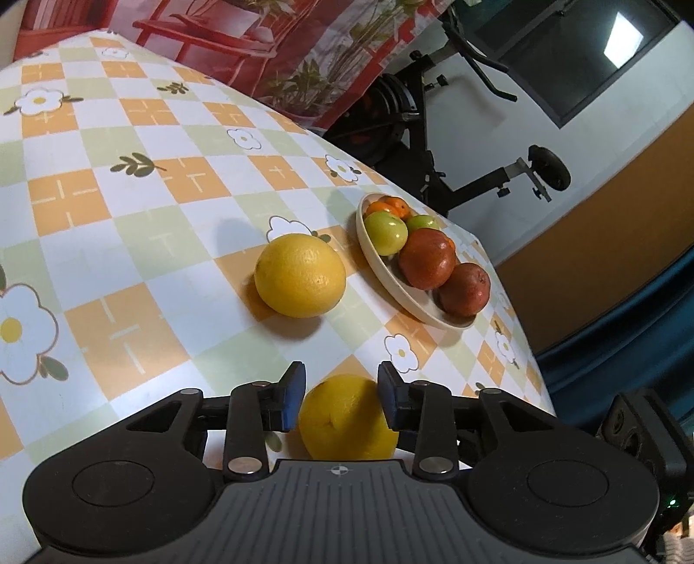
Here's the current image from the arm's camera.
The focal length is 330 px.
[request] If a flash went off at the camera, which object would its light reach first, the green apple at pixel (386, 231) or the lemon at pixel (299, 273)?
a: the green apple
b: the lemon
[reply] b
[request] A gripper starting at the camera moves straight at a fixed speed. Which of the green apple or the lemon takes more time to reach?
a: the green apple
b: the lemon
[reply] a
